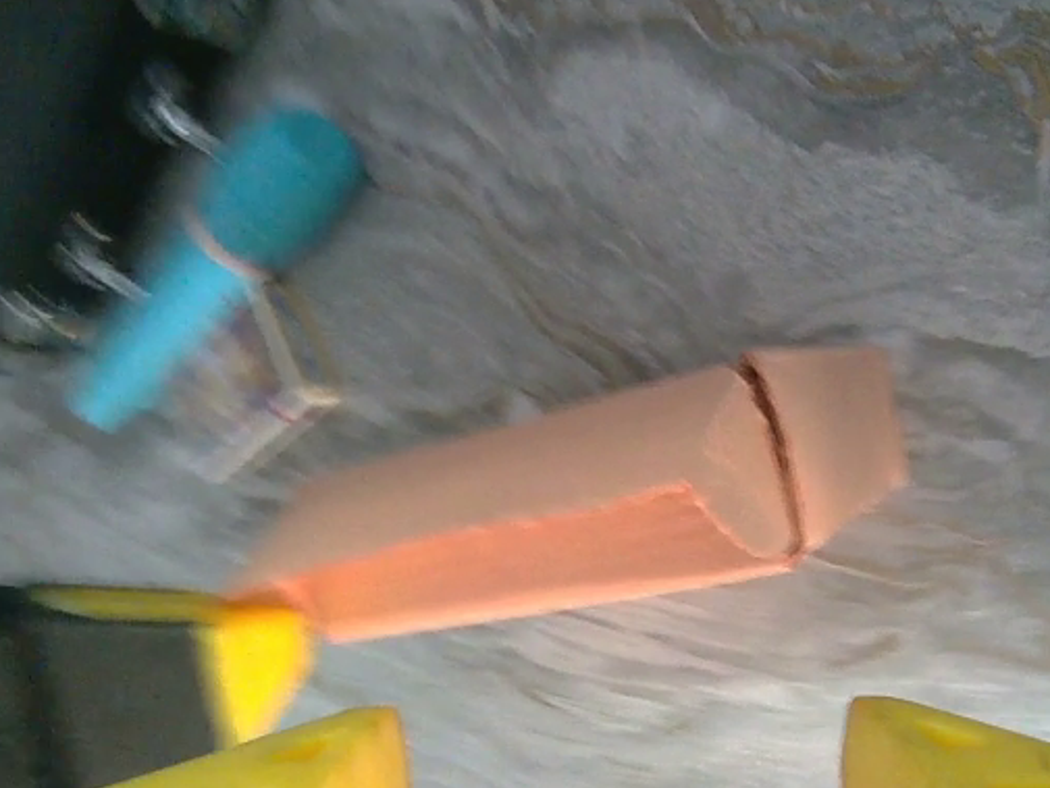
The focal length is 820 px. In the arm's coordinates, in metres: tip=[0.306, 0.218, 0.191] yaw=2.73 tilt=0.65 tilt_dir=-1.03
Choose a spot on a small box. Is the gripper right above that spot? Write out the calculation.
Small box: at (260, 383)
Where the gripper would land: (930, 506)
Error right in the image ≈ -0.279 m
Error up in the image ≈ 0.040 m
Image right, in the arm's axes = (cos(yaw), sin(yaw)) = (cos(2.73), sin(2.73)) = (-0.916, 0.400)
Image up, in the arm's axes = (-sin(yaw), cos(yaw)) = (-0.400, -0.916)
Move = error right · image right + error up · image up = -0.279 · (-0.916, 0.400) + 0.040 · (-0.400, -0.916) = (0.240, -0.148) m
Goal = tip + move = (0.306, 0.218) + (0.240, -0.148) = (0.546, 0.070) m
Distance to move = √(0.240² + (-0.148)²) = 0.282 m
Lined up (within 0.02 m)? 0.282 ≥ 0.02, so no
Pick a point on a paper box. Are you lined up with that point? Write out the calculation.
Paper box: at (703, 477)
Where the gripper would land: (930, 506)
Error right in the image ≈ -0.013 m
Error up in the image ≈ 0.024 m
Image right, in the arm's axes = (cos(yaw), sin(yaw)) = (cos(2.73), sin(2.73)) = (-0.916, 0.400)
Image up, in the arm's axes = (-sin(yaw), cos(yaw)) = (-0.400, -0.916)
Move = error right · image right + error up · image up = -0.013 · (-0.916, 0.400) + 0.024 · (-0.400, -0.916) = (0.002, -0.027) m
Goal = tip + move = (0.306, 0.218) + (0.002, -0.027) = (0.308, 0.191) m
Distance to move = √(0.002² + (-0.027)²) = 0.027 m
Lined up (within 0.02 m)? 0.027 ≥ 0.02, so no
